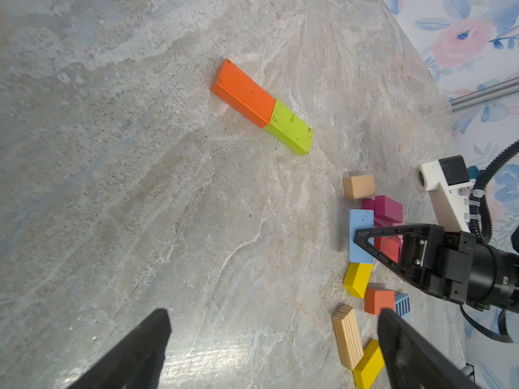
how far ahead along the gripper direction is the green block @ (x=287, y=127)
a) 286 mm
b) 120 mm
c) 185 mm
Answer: c) 185 mm
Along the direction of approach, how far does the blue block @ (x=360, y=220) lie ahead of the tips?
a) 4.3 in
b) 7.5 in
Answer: b) 7.5 in
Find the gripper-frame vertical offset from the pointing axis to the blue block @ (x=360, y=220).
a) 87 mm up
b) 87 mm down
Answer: b) 87 mm down
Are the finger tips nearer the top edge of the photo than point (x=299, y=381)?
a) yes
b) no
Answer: a) yes
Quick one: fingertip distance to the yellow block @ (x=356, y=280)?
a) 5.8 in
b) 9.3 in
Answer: b) 9.3 in
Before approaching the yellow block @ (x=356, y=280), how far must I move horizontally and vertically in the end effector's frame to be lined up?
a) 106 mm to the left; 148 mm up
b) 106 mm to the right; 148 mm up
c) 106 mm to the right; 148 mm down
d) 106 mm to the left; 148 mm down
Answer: c) 106 mm to the right; 148 mm down
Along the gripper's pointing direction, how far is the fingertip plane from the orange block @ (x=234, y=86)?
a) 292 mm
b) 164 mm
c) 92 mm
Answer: b) 164 mm
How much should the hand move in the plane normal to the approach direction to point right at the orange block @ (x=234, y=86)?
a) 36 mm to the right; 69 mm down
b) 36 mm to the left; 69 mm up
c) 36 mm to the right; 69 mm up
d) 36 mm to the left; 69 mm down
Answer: b) 36 mm to the left; 69 mm up
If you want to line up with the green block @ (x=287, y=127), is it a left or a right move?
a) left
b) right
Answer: b) right
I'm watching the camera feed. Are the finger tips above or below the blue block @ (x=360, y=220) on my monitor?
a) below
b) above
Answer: a) below
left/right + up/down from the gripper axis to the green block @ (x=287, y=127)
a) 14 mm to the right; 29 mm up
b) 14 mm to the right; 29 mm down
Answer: a) 14 mm to the right; 29 mm up
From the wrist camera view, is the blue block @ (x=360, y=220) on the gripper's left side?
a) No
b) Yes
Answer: a) No
